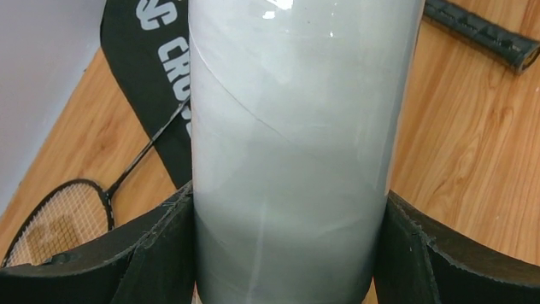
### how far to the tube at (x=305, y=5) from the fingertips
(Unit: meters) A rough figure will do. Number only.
0.09

